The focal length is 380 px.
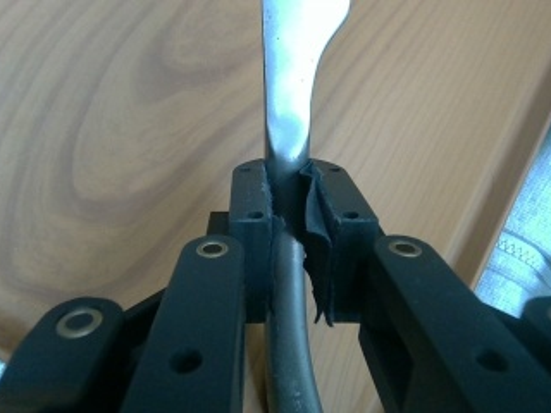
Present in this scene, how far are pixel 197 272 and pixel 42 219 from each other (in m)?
0.077

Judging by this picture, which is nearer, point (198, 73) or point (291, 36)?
point (291, 36)

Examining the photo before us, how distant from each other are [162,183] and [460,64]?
148mm

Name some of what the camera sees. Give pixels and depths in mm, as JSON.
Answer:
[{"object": "knife", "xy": [293, 85], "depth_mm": 91}, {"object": "tray", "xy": [68, 129], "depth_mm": 120}]

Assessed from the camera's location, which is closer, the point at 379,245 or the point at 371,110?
the point at 379,245

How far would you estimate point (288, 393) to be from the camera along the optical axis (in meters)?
0.099

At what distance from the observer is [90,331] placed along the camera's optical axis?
0.188 feet

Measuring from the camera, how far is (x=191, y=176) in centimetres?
13.3

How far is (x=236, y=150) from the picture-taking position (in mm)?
139

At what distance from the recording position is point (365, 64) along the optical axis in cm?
16.1

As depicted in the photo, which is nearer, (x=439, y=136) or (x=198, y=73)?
(x=198, y=73)

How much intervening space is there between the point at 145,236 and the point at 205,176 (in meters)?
0.030

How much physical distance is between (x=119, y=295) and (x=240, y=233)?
0.067 meters

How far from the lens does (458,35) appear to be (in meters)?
0.180

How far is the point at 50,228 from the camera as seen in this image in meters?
0.116

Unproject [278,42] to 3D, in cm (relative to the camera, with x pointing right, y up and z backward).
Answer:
(0.1, 3.9, -8.8)

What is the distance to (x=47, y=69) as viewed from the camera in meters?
0.119

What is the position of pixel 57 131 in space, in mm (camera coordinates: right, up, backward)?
(-71, 25, -119)
